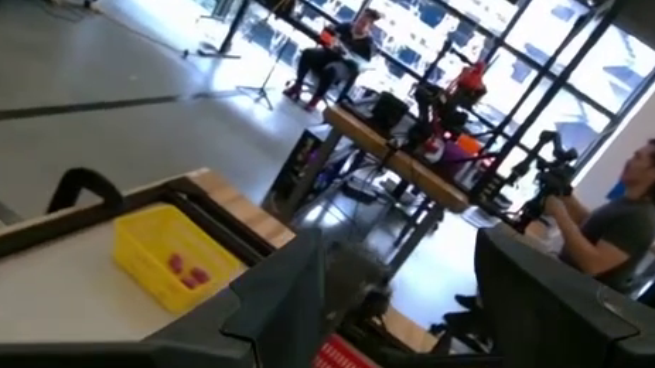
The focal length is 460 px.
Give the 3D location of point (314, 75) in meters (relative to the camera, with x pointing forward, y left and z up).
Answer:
(4.201, 0.111, 0.995)

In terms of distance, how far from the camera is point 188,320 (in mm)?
67

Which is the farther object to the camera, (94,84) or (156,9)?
(156,9)

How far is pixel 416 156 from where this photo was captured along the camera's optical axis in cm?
207.9

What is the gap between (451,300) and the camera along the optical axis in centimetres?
285.9

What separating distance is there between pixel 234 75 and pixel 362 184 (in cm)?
204.1

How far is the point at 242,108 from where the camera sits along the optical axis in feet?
12.929

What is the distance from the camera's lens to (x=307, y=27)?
4.122 meters

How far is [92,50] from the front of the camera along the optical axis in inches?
127.86

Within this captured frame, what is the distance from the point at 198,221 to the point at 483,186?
61.86 inches

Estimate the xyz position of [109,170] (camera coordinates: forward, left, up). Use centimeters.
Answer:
(223.0, 102.5, 6.5)

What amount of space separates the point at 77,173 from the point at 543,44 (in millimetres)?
3945

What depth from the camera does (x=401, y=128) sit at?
214.9 centimetres

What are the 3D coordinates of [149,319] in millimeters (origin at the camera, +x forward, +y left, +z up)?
(608, 228, -173)

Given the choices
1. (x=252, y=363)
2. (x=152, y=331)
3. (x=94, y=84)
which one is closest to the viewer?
(x=252, y=363)

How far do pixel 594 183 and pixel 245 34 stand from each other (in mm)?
3456

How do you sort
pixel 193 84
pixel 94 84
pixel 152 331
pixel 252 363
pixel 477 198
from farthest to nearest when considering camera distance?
1. pixel 193 84
2. pixel 94 84
3. pixel 477 198
4. pixel 152 331
5. pixel 252 363

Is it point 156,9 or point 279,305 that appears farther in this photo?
point 156,9

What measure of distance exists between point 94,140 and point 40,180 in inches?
19.17

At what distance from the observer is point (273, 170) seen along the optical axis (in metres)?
3.246

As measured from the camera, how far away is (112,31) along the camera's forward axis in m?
3.772

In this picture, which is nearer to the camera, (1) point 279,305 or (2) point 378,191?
(1) point 279,305

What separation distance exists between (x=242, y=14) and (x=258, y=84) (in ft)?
2.230
